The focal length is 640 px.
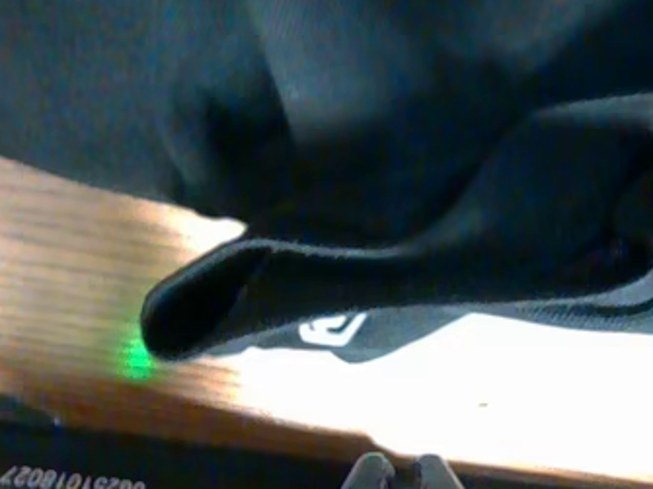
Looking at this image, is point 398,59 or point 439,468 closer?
point 439,468

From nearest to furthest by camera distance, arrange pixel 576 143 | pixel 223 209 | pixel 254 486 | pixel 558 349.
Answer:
pixel 576 143 → pixel 223 209 → pixel 558 349 → pixel 254 486

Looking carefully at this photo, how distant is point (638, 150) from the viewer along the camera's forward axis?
117 mm

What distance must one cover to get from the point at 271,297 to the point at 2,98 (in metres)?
0.070

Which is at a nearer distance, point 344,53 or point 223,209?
point 344,53

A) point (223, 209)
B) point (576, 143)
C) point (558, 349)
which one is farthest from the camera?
point (558, 349)

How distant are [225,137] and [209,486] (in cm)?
13.0

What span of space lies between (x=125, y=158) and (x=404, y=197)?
0.198 feet

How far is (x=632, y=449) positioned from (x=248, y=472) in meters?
0.132

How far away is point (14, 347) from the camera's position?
210mm

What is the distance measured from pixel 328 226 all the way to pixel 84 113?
0.056 m

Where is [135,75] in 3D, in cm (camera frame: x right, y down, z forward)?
(-3.7, -3.4, 13.1)

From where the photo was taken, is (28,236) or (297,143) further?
(28,236)

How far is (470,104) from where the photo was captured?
0.125 m

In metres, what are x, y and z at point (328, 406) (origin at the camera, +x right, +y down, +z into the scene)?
(0.001, 0.053, 0.209)

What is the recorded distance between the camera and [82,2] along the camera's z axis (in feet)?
0.412

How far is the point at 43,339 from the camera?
0.206m

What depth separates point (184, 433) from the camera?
227mm

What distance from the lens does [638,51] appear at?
116 mm

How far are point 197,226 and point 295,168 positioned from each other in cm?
4.5

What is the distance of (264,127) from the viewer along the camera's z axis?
0.136 meters

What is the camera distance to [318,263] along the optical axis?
123mm

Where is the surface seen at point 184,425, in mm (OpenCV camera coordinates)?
(-49, 63, 225)
